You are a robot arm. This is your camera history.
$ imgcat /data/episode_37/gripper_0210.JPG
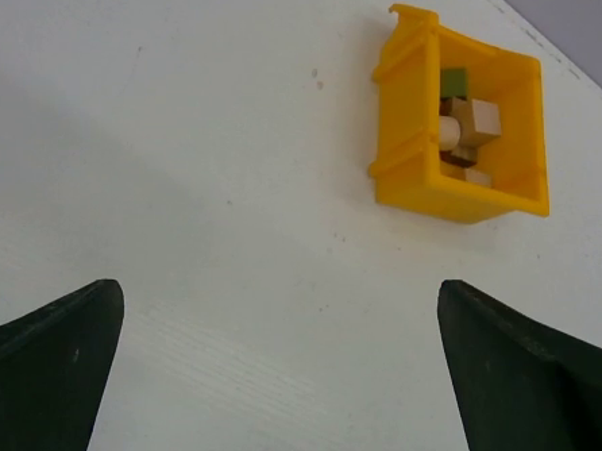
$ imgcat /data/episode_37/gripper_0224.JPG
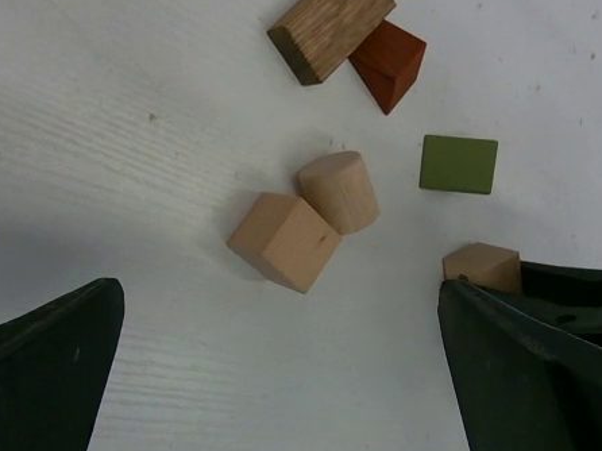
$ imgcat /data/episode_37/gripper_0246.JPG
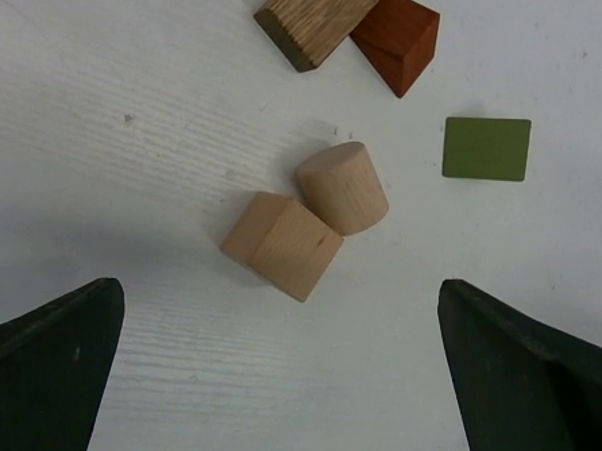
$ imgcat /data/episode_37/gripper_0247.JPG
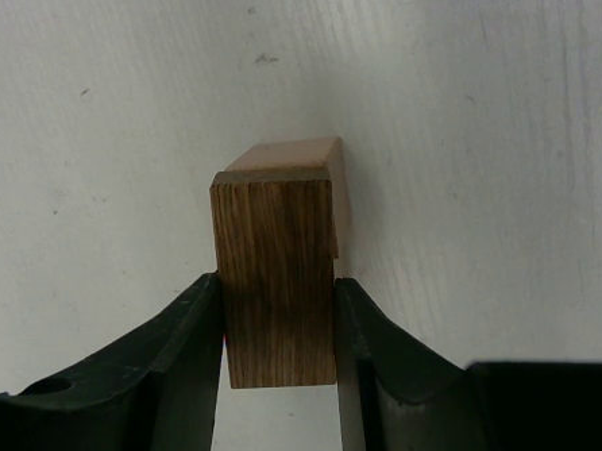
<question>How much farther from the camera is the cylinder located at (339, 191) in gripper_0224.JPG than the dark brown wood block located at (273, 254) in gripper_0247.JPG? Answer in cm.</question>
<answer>9.1 centimeters</answer>
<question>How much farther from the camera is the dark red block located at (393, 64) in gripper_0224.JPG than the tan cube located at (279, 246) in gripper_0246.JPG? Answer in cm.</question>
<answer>5.4 centimeters</answer>
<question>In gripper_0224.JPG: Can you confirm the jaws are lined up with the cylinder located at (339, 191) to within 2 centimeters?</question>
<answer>no</answer>
